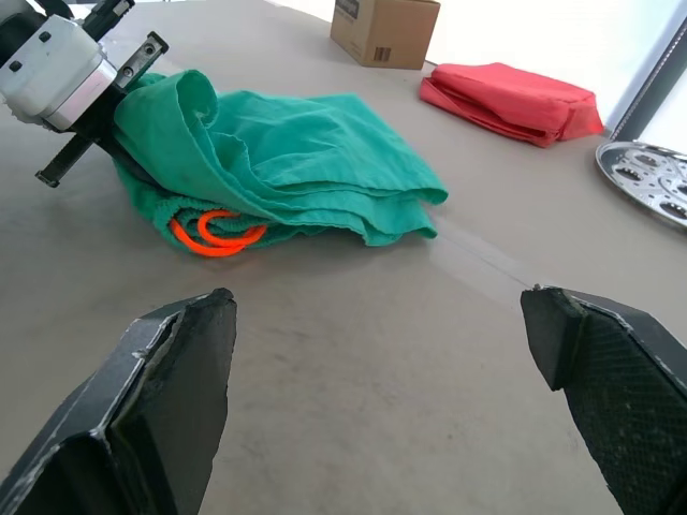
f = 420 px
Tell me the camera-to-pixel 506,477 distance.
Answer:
approximately 0.189 meters
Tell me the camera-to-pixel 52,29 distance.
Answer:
approximately 0.211 meters
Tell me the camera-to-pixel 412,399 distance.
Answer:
approximately 0.212 meters
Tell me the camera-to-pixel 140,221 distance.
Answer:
approximately 0.278 meters
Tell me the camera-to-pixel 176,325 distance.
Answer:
approximately 0.075 meters
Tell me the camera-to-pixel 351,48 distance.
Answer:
approximately 0.643 meters
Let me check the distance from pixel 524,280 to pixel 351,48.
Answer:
approximately 0.492 meters
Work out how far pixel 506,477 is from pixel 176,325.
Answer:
approximately 0.177 meters
